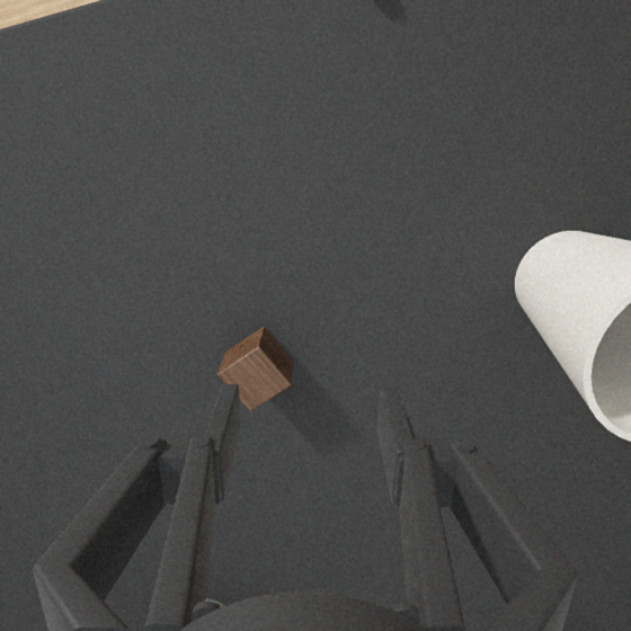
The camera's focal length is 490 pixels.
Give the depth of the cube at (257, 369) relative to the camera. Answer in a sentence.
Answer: In this image, the depth of the cube at (257, 369) is roughly 0.279 m.
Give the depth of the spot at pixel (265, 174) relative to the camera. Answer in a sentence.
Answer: In this image, the depth of the spot at pixel (265, 174) is roughly 0.269 m.
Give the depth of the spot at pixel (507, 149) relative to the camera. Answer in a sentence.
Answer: In this image, the depth of the spot at pixel (507, 149) is roughly 0.263 m.
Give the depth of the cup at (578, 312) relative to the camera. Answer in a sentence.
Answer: In this image, the depth of the cup at (578, 312) is roughly 0.204 m.
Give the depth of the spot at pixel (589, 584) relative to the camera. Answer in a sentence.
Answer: In this image, the depth of the spot at pixel (589, 584) is roughly 0.381 m.
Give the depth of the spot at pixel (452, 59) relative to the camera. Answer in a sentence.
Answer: In this image, the depth of the spot at pixel (452, 59) is roughly 0.247 m.
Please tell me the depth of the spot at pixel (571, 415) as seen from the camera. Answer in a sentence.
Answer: The camera's distance to the spot at pixel (571, 415) comes out to 0.325 m.
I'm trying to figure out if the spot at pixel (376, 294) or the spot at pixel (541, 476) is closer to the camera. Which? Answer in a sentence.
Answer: Of the spot at pixel (376, 294) and the spot at pixel (541, 476), the camera is closer to the spot at pixel (376, 294).
